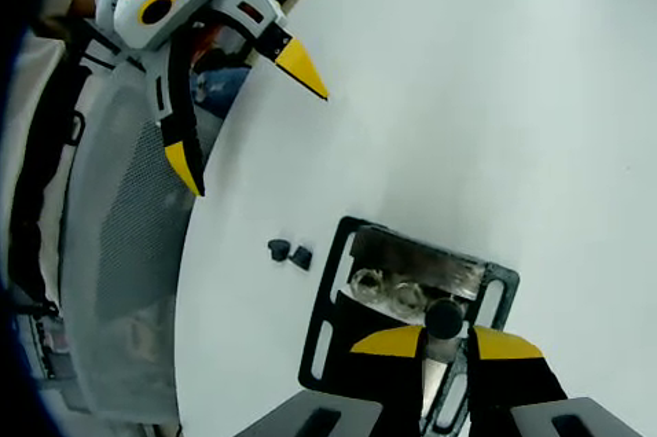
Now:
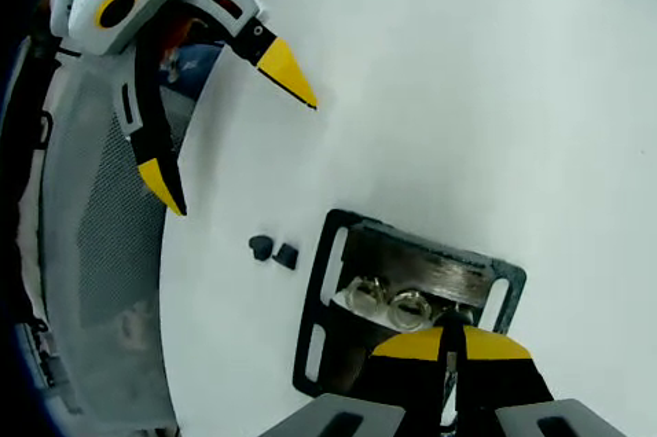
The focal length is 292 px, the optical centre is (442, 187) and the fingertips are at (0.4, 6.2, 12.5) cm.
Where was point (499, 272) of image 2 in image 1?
[494, 274]
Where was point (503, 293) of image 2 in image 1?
[499, 294]
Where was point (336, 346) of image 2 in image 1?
[340, 343]
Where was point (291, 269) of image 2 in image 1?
[305, 270]
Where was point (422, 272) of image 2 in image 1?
[421, 266]
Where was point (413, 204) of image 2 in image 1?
[416, 211]
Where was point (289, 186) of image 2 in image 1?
[306, 193]
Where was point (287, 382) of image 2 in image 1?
[294, 380]
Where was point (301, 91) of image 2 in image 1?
[313, 83]
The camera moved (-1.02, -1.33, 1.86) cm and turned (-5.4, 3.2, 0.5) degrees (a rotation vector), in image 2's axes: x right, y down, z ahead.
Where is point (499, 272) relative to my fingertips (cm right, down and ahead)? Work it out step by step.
Same point in image 1: (494, 274)
Lens distortion: small
With the camera's turn undone = (494, 274) rotated by (5.4, -3.2, -0.5) degrees = (477, 244)
Parallax in y = 244 - 272 = -28 px
Pixels from centre = 244 - 187 = 57 px
Depth = (focal length · move down - pixels from centre · move ahead) / parallax = (292 · (-1.33) - 57 · 1.86) / (-28) = (-388.36 - 106.02) / (-28) = -494.38 / (-28) = 17.7 cm
Right of the camera ≈ 3.6 cm
Down from the camera ≈ 5.4 cm
From the fingertips = (right, down, depth) - fingertips = (3.6, 5.4, 17.7) - (0.4, 6.2, 12.5) = (3.2, -0.8, 5.2) cm
Would closing now pinch that exact spot? no
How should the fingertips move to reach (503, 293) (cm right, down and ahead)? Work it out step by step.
Same point in image 1: (499, 294)
Lens distortion: small
With the camera's turn undone = (499, 294) rotated by (5.4, -3.2, -0.5) degrees = (482, 263)
Parallax in y = 263 - 293 = -30 px
Pixels from centre = 263 - 187 = 76 px
Depth = (focal length · move down - pixels from centre · move ahead) / parallax = (292 · (-1.33) - 76 · 1.86) / (-30) = (-388.36 - 141.36) / (-30) = -529.72 / (-30) = 17.7 cm
Right of the camera ≈ 3.9 cm
Down from the camera ≈ 6.8 cm
From the fingertips = (right, down, depth) - fingertips = (3.9, 6.8, 17.7) - (0.4, 6.2, 12.5) = (3.5, 0.6, 5.2) cm
Would closing now pinch that exact spot? no
